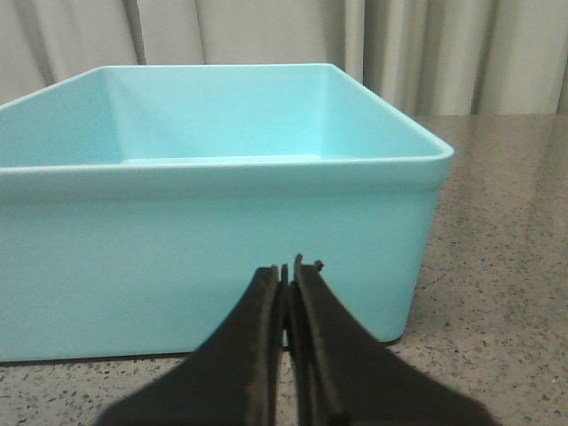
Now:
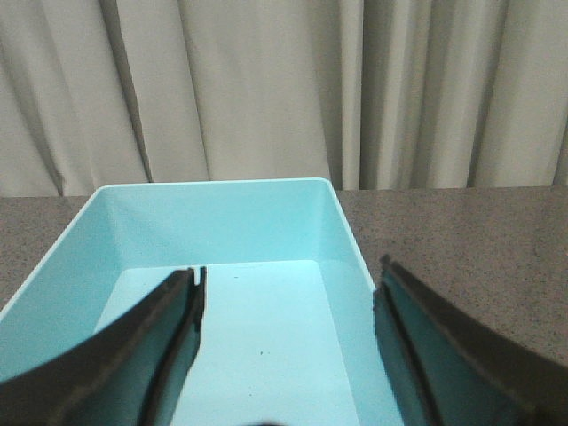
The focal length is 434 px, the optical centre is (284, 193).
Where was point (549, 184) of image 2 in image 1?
[554, 112]
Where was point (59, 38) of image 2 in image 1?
out of view
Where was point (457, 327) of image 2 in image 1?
on the gripper
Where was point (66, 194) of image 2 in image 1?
hidden
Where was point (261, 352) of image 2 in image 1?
hidden
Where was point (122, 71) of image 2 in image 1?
out of view
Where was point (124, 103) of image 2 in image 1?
[126, 16]
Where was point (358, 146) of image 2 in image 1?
[361, 72]
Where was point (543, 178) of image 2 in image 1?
[546, 109]
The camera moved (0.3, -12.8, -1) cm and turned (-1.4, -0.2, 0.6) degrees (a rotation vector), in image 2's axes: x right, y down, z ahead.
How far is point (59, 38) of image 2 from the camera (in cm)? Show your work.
In image 1: out of view, so can't triangulate
Estimated depth ≈ 54.2 cm
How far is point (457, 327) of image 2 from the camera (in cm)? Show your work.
In image 1: it moves with the camera, so can't triangulate
Estimated depth ≈ 8.4 cm
